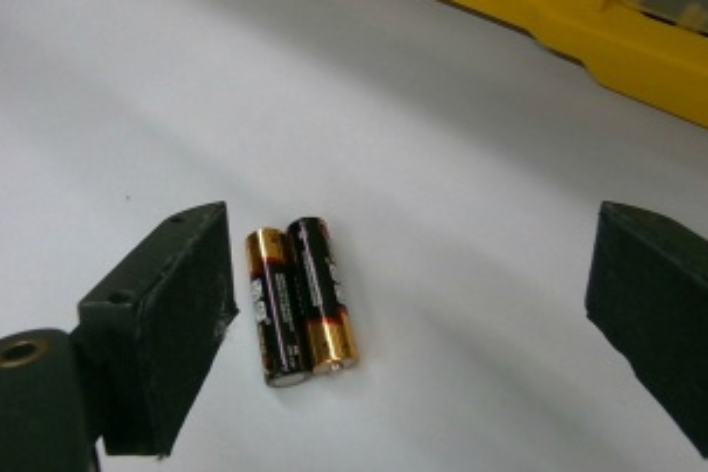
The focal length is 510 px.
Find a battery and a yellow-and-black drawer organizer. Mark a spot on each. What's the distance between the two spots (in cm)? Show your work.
Battery: at (321, 288), depth: about 15.6 cm
Yellow-and-black drawer organizer: at (702, 10), depth: about 16.4 cm
Gap in the image plane: about 15.2 cm
Depth gap = 16.4 - 15.6 = 0.8 cm
Total distance = sqrt(gap in the image plane^2 + depth gap^2) = sqrt(15.2^2 + 0.8^2) = 15.2 cm
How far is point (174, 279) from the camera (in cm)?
7.3
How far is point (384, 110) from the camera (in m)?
0.204
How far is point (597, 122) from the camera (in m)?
0.187
